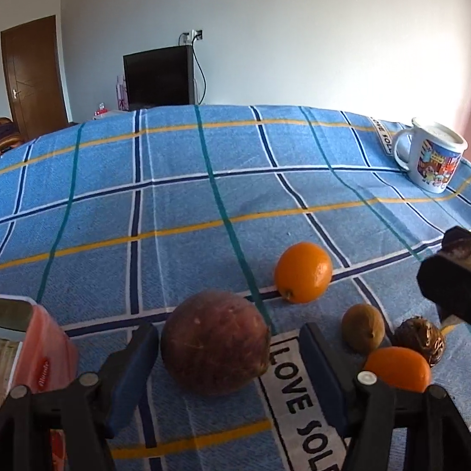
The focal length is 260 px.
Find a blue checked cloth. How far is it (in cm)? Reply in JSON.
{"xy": [109, 220], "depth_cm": 22.0}
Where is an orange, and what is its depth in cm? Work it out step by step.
Location: (303, 271)
Endpoints: (289, 300), (317, 245)
Apparent size = √((317 − 289)² + (300 − 245)²) = 62 px
True size ≈ 3.8 cm
Depth = focal length × true size ÷ apparent size = 260 × 3.8 ÷ 62 = 15.9 cm
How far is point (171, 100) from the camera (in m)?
1.383
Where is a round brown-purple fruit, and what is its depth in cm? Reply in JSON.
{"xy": [215, 337], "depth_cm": 9.8}
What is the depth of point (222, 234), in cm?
20.8
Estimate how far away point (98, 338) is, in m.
0.139
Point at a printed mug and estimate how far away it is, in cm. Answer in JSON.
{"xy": [438, 149], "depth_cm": 25.0}
